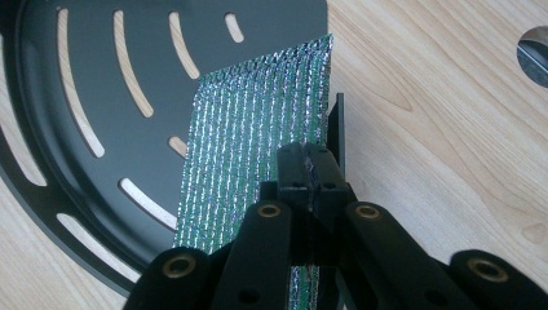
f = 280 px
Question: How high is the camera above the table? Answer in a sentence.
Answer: The camera is at 7.0 in.

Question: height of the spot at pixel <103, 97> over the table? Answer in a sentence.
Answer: Its height is 0.0 in.

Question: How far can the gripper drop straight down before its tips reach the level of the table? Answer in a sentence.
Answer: The drop is 2.6 in.

